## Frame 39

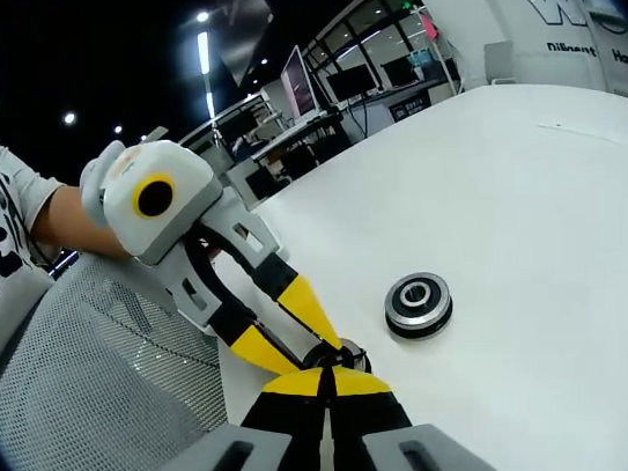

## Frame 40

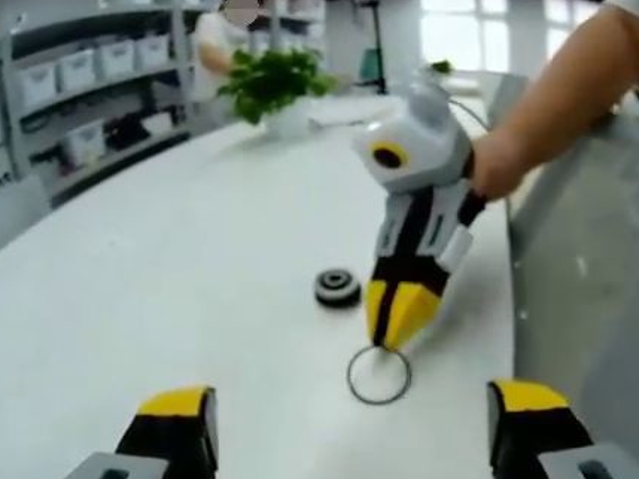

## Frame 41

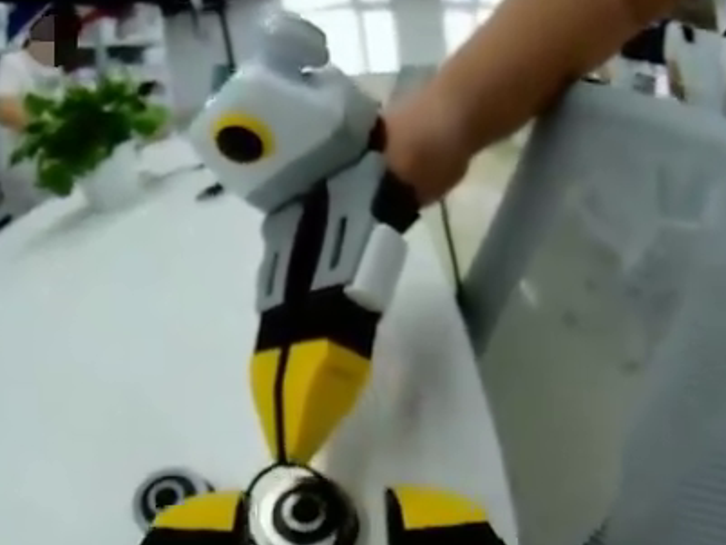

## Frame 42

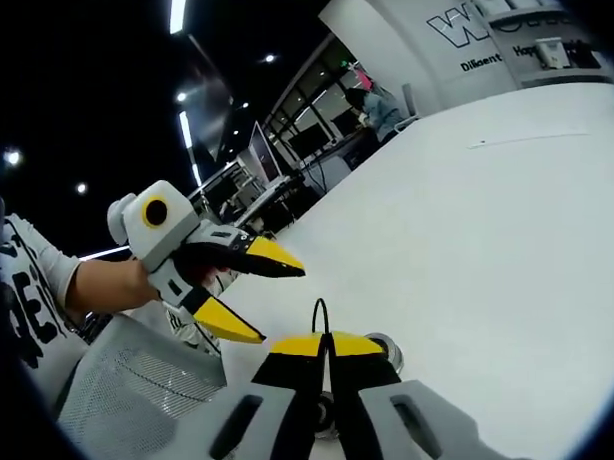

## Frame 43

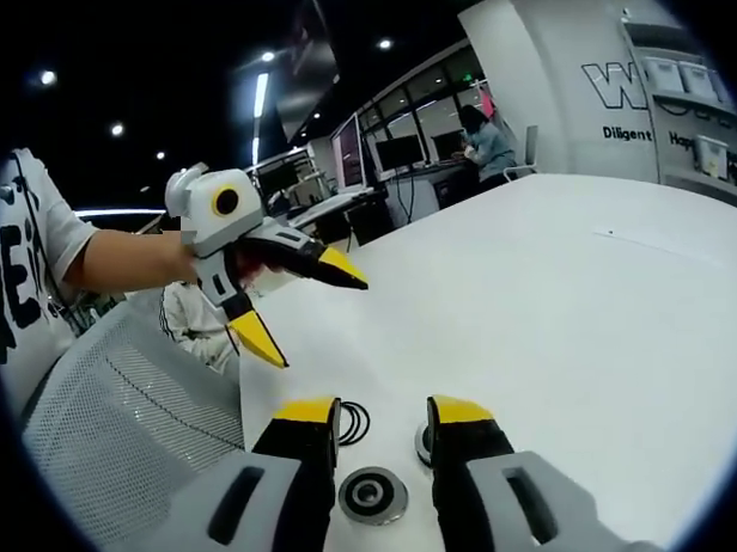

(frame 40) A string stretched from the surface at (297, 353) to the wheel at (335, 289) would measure 68 millimetres.
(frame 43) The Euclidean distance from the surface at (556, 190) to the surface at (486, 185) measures 1424 millimetres.
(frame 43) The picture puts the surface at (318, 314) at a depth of 377 millimetres.
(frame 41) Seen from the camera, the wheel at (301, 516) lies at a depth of 136 millimetres.
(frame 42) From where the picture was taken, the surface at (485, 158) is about 244 millimetres away.
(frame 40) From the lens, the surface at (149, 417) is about 78 millimetres away.
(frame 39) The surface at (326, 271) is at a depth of 233 millimetres.
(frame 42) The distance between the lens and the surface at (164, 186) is 165 millimetres.
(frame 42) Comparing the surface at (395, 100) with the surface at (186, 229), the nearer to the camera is the surface at (186, 229).
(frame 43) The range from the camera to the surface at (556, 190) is 564 millimetres.
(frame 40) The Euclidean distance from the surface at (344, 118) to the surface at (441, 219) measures 1033 millimetres.
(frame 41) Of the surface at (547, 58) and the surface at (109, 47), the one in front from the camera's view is the surface at (547, 58).
